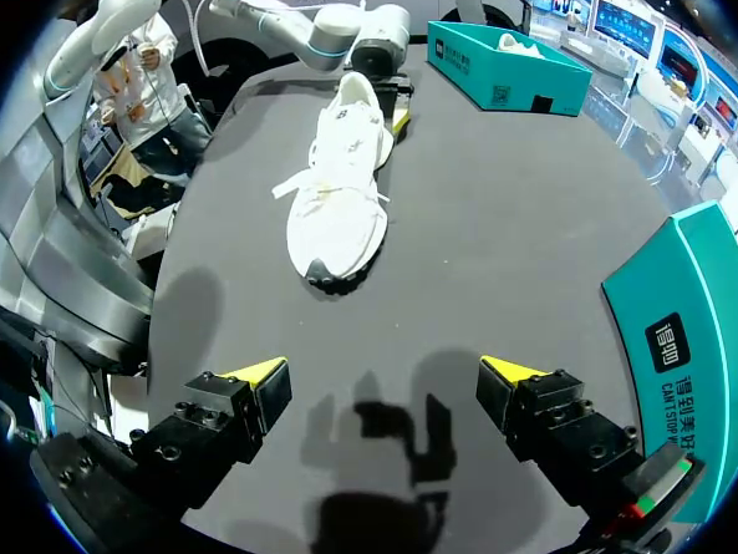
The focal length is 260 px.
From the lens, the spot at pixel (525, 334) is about 230 mm away.
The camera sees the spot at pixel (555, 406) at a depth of 60 mm.
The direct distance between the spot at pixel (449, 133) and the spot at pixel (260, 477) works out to 546 mm.
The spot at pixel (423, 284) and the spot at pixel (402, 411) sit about 129 mm from each other.
